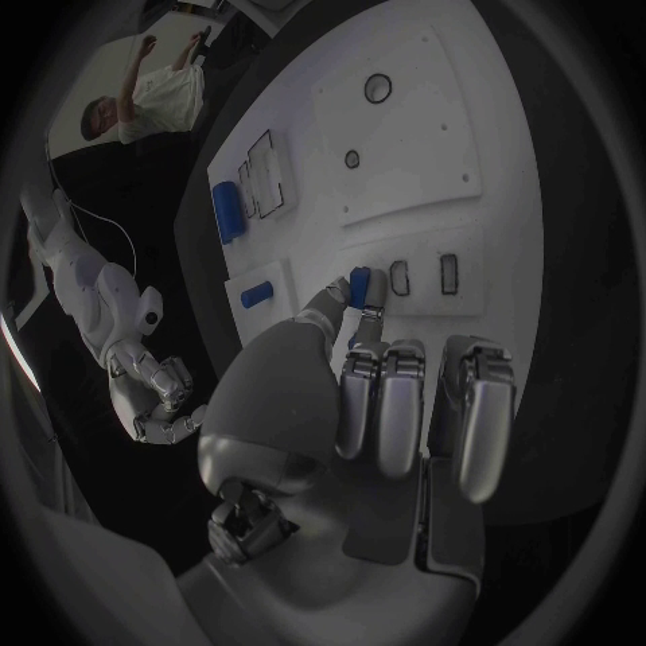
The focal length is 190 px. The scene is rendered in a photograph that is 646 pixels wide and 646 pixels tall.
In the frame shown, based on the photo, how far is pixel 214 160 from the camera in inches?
8.13

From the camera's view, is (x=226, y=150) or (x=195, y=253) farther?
(x=195, y=253)

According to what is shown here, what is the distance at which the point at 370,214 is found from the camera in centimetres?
12.4

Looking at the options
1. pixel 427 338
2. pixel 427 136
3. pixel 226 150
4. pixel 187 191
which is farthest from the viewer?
pixel 187 191

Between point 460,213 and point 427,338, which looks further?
point 427,338

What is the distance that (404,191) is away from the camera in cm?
10.6

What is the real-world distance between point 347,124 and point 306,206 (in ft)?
0.231

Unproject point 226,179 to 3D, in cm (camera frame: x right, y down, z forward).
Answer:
(-13.8, -16.0, 20.3)

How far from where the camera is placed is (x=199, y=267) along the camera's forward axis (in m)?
0.341

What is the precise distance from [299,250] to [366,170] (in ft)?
0.301

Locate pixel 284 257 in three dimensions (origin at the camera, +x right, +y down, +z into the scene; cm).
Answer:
(-4.5, -5.8, 19.3)

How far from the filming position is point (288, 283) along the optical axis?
0.193 meters

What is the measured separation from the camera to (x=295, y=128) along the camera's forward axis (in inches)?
5.34

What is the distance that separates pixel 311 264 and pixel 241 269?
0.125m

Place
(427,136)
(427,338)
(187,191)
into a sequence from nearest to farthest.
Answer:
(427,136) < (427,338) < (187,191)

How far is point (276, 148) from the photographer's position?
0.449 feet

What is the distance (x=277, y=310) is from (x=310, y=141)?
0.147m

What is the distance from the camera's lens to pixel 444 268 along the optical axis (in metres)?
0.108

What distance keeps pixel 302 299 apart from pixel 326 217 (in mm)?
76

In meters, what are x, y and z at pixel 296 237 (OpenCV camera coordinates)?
(-0.030, -0.070, 0.176)

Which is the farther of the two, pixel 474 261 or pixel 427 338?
pixel 427 338

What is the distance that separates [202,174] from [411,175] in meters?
0.346

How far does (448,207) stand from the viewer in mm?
99
